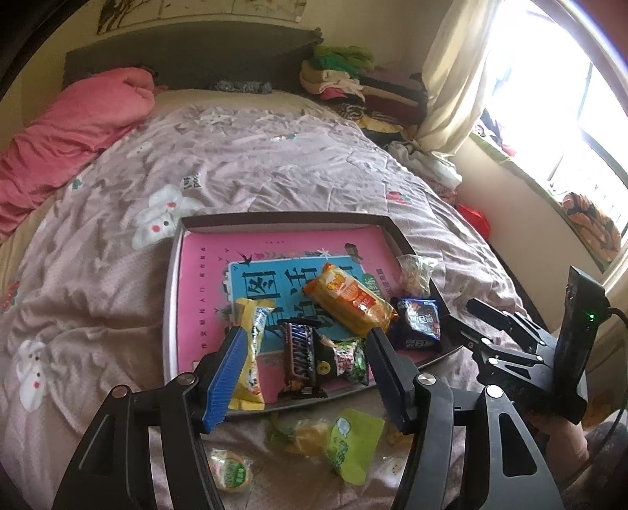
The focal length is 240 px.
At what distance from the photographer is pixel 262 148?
53.8cm

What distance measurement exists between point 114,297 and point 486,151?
2.001 m

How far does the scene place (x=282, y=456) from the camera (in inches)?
6.12

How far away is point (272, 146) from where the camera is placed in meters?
0.562

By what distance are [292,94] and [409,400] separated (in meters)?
1.835

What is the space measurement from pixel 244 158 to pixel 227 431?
50.2cm

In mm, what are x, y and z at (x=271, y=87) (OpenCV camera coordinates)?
(-268, -1270, 1334)

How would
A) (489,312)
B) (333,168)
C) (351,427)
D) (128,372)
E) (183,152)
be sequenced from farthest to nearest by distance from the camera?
(333,168) → (183,152) → (489,312) → (128,372) → (351,427)

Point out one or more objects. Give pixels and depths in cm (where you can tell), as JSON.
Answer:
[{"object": "clear bag", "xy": [415, 270]}, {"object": "shallow grey tray", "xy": [169, 314], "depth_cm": 19.7}, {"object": "blue cookie pack", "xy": [418, 323], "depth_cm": 24.1}, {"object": "green-labelled wrapper", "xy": [345, 439], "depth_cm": 14.4}, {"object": "dark headboard", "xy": [188, 59]}, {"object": "pink duvet", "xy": [74, 130]}]

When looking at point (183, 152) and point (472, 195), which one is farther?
point (472, 195)

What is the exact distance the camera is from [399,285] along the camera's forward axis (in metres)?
0.305

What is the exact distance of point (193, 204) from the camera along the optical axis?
1.108 feet

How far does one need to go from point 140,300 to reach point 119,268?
51mm

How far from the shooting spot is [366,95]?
1369 millimetres

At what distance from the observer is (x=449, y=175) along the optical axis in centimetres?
121.4

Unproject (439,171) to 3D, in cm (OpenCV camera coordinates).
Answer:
(77.4, -58.1, 121.7)

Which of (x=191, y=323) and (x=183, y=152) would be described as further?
(x=183, y=152)

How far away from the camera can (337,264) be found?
30.9 centimetres
